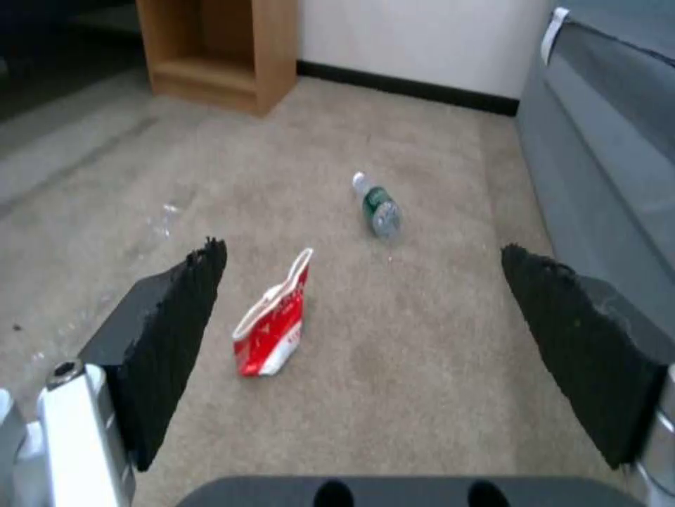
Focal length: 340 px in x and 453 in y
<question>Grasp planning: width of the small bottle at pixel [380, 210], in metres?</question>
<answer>0.058</answer>
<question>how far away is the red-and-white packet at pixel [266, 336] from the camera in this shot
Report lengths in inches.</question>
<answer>19.3</answer>
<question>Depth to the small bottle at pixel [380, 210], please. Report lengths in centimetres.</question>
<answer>66.8</answer>
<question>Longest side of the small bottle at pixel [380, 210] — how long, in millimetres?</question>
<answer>163</answer>
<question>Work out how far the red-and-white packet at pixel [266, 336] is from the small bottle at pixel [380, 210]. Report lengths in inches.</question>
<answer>11.8</answer>
